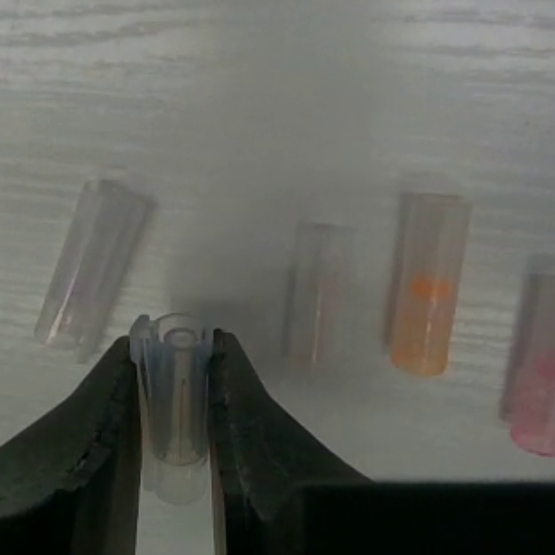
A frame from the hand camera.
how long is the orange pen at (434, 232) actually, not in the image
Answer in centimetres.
4.1 centimetres
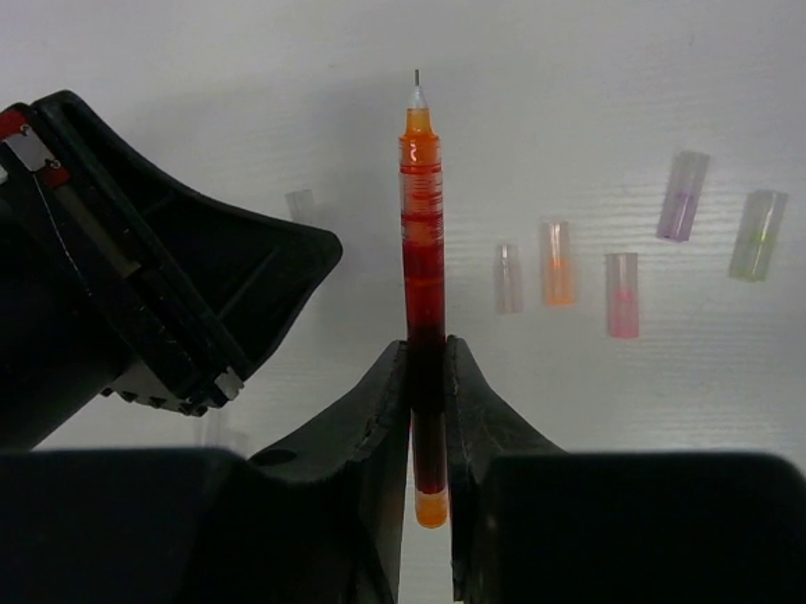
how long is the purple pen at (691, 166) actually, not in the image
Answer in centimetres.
4.1 centimetres
